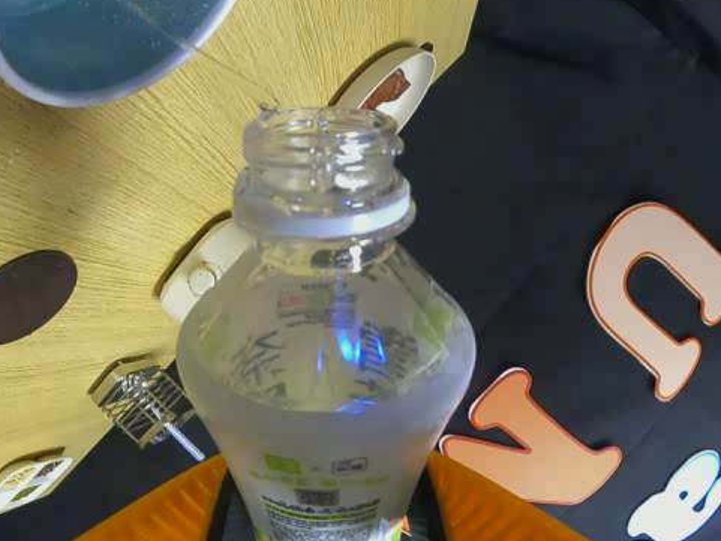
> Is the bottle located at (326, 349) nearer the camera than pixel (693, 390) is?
yes
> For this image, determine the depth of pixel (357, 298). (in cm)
8.7 cm
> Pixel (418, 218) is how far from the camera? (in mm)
730 mm
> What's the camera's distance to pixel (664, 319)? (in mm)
719 mm
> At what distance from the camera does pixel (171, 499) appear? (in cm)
10.8 cm
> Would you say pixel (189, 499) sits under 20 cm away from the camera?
yes
